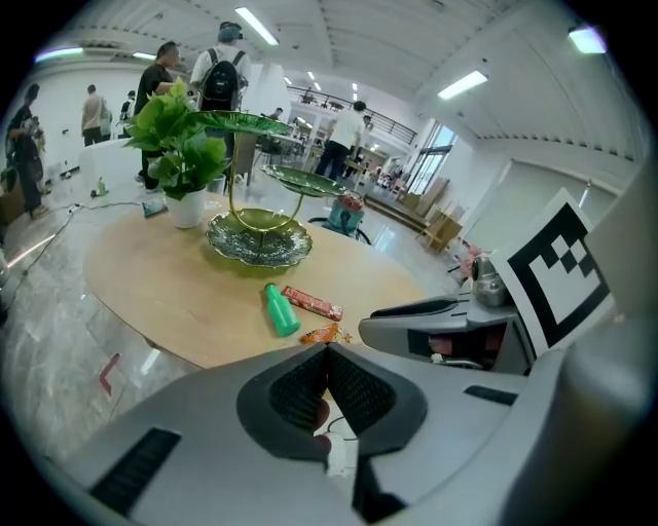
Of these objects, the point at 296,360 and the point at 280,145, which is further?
the point at 280,145

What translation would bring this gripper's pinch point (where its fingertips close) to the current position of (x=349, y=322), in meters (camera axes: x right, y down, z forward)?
(0.035, 0.056, 0.175)

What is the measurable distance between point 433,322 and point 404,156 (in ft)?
21.16

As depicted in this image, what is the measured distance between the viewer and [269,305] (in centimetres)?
23.0

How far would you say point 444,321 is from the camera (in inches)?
3.37

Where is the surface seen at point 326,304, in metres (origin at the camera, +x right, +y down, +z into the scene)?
(-0.001, 0.074, 0.284)

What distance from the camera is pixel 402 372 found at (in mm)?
61

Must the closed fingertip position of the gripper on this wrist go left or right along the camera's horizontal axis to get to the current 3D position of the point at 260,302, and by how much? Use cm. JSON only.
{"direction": "left", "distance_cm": 12.1}

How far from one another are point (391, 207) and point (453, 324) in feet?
12.60

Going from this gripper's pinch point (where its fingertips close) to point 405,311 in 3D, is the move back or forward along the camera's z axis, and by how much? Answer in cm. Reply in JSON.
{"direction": "forward", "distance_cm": 3.4}

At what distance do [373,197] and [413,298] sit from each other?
11.781 ft

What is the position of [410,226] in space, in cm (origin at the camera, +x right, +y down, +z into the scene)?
(197.0, -90.0, 333.7)

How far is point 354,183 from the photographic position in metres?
3.43

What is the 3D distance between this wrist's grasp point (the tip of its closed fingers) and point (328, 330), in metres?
0.12

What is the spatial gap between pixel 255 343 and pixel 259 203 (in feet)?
5.66

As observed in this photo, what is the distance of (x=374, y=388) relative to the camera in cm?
6.1

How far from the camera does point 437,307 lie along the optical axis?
0.13 metres

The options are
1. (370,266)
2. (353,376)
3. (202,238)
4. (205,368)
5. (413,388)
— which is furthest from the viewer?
(370,266)

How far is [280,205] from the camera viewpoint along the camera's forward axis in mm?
1713

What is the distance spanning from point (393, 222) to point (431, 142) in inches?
171.09

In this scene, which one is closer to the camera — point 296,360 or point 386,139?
point 296,360

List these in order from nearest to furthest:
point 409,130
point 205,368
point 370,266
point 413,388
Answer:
1. point 413,388
2. point 205,368
3. point 370,266
4. point 409,130

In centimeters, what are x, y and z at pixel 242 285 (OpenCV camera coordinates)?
(-15.4, 3.7, 26.2)

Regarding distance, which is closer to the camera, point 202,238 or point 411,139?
point 202,238

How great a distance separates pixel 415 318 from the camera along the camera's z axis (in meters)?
0.10

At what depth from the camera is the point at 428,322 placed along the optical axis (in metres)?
0.09
